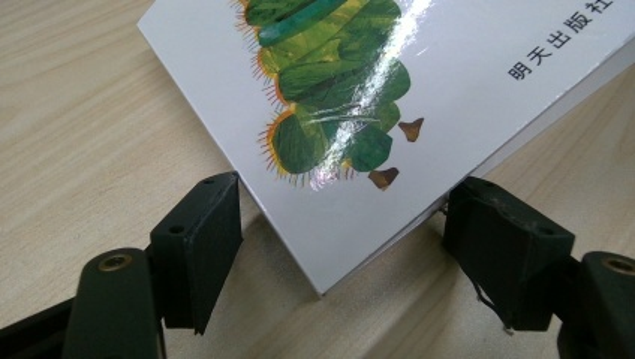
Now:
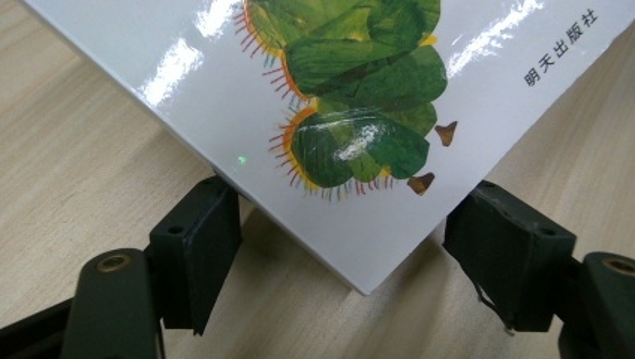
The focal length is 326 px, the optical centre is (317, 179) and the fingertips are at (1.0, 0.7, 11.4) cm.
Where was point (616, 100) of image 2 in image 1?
out of view
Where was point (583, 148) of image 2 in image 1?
out of view
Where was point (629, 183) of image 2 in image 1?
out of view
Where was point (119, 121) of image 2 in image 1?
[167, 127]
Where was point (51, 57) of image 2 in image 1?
[125, 63]
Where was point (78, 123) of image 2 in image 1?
[132, 123]
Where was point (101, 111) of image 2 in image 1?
[154, 115]
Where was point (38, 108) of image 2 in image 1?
[103, 105]
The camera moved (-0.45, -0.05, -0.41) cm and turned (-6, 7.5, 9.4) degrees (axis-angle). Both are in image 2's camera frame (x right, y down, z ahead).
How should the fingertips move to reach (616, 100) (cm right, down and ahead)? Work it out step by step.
Match in image 1: out of view, so can't triangulate
Depth ≈ 13.5 cm
Right of the camera = (x − centre x) × depth / focal length = (616 − 317) × 13.5 / 326 = 12.4 cm
Down from the camera = (y − centre y) × depth / focal length = (100 − 179) × 13.5 / 326 = -3.3 cm
Offset = (right, down, depth) − fingertips = (12.4, -3.3, 13.5) − (1.0, 0.7, 11.4) = (11.4, -4.0, 2.1) cm
Would the fingertips close on that exact spot? no
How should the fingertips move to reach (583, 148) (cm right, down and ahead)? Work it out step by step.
Match in image 1: out of view, so can't triangulate
Depth ≈ 12.6 cm
Right of the camera = (x − centre x) × depth / focal length = (583 − 317) × 12.6 / 326 = 10.3 cm
Down from the camera = (y − centre y) × depth / focal length = (148 − 179) × 12.6 / 326 = -1.2 cm
Offset = (right, down, depth) − fingertips = (10.3, -1.2, 12.6) − (1.0, 0.7, 11.4) = (9.3, -1.9, 1.2) cm
Would the fingertips close on that exact spot? no
